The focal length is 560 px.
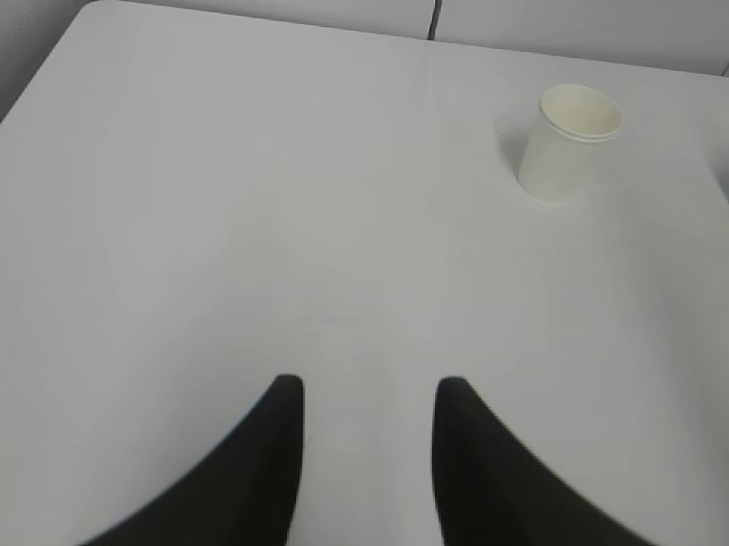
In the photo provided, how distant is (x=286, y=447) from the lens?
0.10m

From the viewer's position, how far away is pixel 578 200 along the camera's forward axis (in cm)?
53.0

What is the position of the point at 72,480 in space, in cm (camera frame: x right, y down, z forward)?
(-16.6, 12.9, 32.2)

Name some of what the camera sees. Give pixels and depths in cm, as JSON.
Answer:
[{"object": "cup", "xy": [567, 141], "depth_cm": 46.1}]

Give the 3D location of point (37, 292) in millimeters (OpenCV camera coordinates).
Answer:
(-231, 27, 398)

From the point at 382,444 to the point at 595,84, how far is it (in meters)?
0.52

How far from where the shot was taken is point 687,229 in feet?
1.71

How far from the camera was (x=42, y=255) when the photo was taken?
42.0 cm

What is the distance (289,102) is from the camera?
22.81 inches

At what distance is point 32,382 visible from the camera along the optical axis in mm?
356

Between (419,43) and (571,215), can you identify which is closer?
(571,215)

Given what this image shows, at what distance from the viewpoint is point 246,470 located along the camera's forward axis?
81mm

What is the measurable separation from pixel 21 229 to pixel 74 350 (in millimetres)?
125

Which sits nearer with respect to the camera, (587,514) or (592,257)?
(587,514)

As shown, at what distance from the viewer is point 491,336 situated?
41.8 cm

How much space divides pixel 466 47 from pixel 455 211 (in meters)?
0.29

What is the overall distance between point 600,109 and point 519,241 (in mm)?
143

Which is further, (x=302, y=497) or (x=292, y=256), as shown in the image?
(x=292, y=256)
